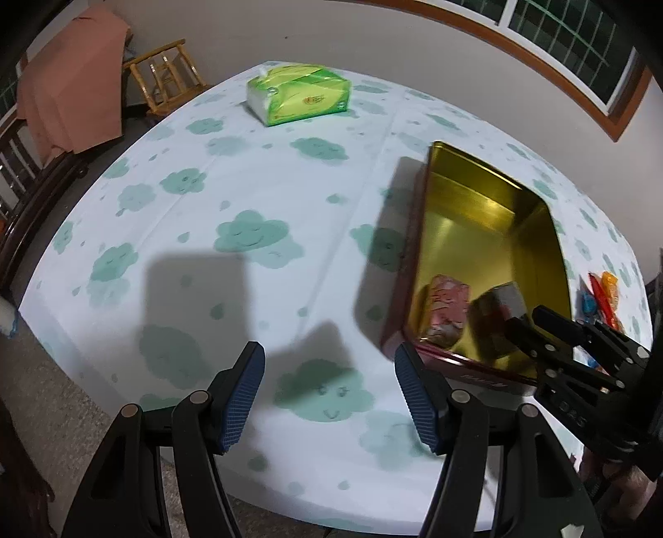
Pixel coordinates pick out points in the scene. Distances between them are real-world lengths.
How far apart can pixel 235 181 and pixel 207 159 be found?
67 mm

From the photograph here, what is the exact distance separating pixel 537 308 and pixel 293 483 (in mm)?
233

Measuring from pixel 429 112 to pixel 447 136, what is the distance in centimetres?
8.8

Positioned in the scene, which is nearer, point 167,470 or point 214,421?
point 214,421

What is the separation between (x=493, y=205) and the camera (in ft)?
0.90

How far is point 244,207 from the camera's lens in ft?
0.76

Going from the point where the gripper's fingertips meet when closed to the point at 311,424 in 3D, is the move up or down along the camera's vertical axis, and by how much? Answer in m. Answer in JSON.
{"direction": "down", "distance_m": 0.063}

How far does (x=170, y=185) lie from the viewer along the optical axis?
237 millimetres

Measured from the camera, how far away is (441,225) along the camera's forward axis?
0.807 feet

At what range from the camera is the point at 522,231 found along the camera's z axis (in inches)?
10.42

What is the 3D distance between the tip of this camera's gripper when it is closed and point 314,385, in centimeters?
5.4

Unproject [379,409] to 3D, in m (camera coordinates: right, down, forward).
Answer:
(0.035, 0.091, 0.163)

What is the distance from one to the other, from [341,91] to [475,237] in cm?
27.5

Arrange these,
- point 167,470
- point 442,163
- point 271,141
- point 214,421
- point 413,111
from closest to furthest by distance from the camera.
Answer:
point 214,421 → point 167,470 → point 442,163 → point 271,141 → point 413,111

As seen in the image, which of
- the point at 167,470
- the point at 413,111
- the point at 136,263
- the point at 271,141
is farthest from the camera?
the point at 413,111

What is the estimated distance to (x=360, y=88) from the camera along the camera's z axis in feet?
1.30

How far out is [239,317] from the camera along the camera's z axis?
183mm

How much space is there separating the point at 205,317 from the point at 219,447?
137 mm

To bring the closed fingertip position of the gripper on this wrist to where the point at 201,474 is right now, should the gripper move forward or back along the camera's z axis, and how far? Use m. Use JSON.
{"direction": "back", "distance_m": 0.087}

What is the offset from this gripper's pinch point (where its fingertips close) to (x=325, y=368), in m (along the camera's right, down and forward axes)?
(-0.003, 0.027, 0.043)

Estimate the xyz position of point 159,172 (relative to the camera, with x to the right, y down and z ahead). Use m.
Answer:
(-0.215, -0.137, 0.247)

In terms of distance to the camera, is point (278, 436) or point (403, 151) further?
point (403, 151)

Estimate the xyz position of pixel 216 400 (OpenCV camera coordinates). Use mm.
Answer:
(-38, 40, 73)

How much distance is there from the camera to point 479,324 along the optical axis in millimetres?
202

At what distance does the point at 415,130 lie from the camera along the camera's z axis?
337mm

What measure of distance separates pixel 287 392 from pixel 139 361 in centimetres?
12.4
